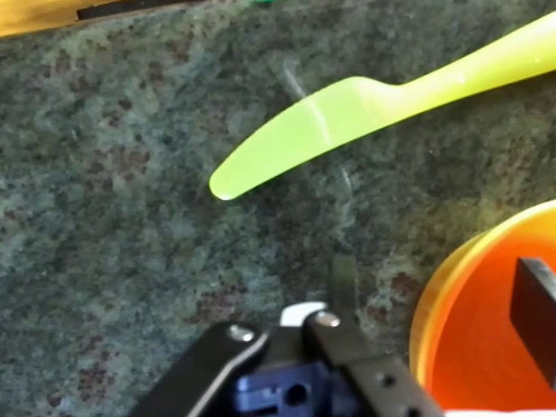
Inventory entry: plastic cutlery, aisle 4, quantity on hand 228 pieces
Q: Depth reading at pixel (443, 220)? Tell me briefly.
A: 225 mm.
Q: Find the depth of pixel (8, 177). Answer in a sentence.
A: It's roughly 210 mm from the lens.
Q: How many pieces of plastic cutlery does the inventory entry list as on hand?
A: The entry lists 228 pieces on hand.
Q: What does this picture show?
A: It is a close view from above of a dark speckled stone surface with a few colourful items on it and a dark gripper at the bottom edge.
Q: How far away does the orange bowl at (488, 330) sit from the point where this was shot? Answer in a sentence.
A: The camera is 215 mm from the orange bowl at (488, 330).
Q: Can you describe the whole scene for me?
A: A yellow-green plastic knife lies on a dark, mottled stone-like countertop, with part of an orange container holding a dark object at the right. A blurry black gripper with metal screws reaches in from the bottom, and a strip of wood-coloured surface shows in the top left corner.
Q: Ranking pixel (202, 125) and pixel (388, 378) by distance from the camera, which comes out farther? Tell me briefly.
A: Farther: pixel (202, 125)
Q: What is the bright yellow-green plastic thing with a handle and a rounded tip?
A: A plastic knife
